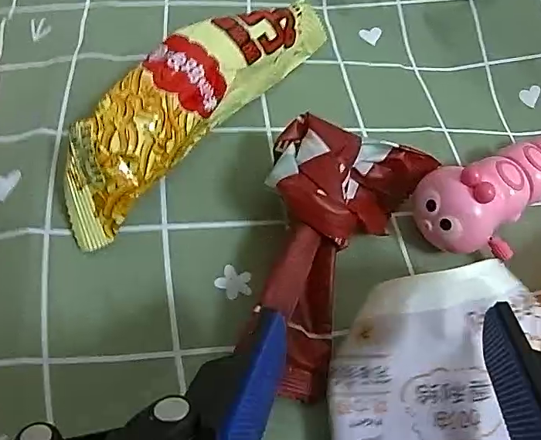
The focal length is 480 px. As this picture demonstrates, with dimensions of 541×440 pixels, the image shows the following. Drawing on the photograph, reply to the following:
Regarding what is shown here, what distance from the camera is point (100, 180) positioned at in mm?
160

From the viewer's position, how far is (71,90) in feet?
0.683

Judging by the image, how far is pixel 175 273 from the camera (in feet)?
0.573

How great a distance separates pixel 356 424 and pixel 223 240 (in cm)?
8.5

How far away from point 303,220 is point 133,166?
6.3 centimetres

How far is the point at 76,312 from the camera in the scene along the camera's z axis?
0.160m

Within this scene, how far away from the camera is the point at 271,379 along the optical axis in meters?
0.108

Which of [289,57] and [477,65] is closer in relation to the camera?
[289,57]

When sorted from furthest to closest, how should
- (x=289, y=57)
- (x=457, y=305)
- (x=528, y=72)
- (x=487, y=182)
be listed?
(x=528, y=72), (x=289, y=57), (x=487, y=182), (x=457, y=305)

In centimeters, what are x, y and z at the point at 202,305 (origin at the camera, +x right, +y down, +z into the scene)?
(-2.6, 3.0, 17.0)

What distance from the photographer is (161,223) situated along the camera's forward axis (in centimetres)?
18.4

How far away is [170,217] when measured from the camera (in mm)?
185

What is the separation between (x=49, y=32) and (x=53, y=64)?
2.6cm

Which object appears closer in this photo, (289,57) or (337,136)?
(337,136)

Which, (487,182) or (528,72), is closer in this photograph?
(487,182)

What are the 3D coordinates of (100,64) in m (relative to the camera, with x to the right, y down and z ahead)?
(-0.088, -0.075, 0.219)

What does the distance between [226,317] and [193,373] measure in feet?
0.081

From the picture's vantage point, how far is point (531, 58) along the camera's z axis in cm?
24.8

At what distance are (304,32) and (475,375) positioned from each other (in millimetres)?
168

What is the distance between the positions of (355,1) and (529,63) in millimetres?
115

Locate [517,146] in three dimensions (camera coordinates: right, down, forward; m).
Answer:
(0.121, -0.037, 0.211)

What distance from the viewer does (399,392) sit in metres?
0.142

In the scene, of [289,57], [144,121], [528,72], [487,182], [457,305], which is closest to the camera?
[457,305]
